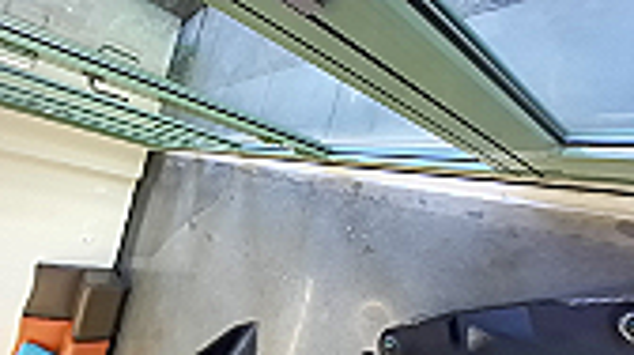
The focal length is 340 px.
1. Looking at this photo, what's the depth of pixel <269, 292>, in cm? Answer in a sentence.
The camera sees pixel <269, 292> at a depth of 188.8 cm.
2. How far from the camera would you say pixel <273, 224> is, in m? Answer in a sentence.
The camera is separated from pixel <273, 224> by 2.009 m.
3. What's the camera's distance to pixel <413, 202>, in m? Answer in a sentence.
The distance between the lens and pixel <413, 202> is 1.295 m.
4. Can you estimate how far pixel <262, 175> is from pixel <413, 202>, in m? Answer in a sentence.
The real-world distance between pixel <413, 202> and pixel <262, 175> is approximately 1.181 m.
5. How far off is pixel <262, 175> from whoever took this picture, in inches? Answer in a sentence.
Pixel <262, 175> has a depth from the camera of 87.7 in.
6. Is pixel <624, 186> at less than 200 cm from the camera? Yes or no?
Yes
